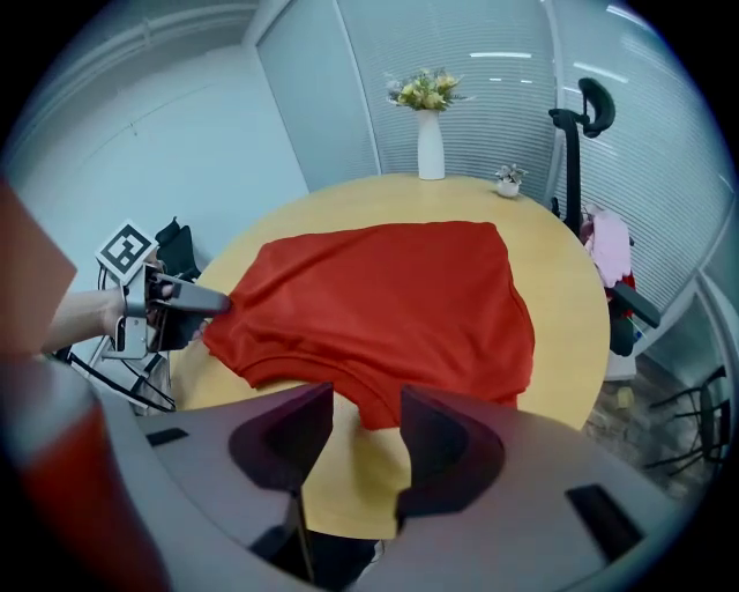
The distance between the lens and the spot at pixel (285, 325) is 15.7 cm.
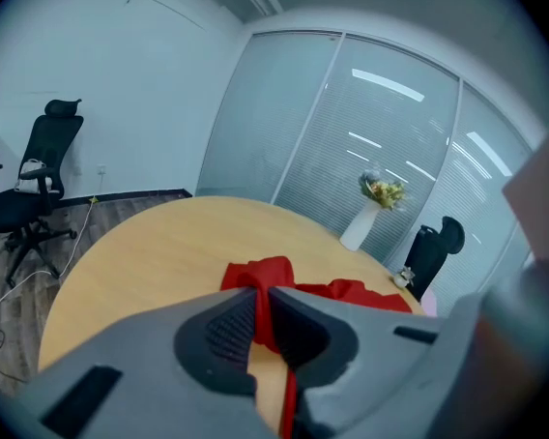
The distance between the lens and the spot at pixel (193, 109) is 120.1 cm.
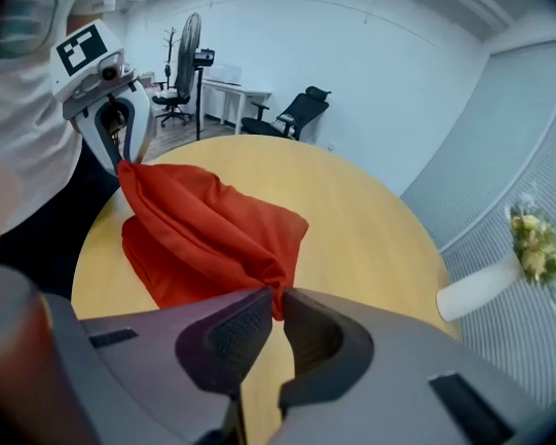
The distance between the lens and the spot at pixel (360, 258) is 31.2 cm.
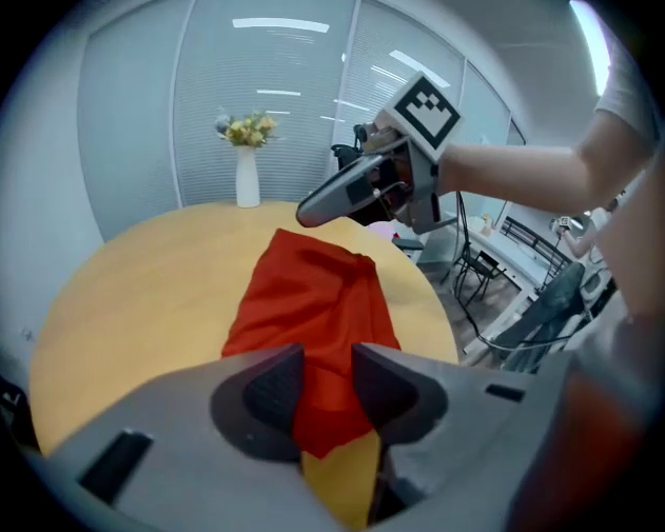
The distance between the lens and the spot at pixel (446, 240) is 172.2 cm.
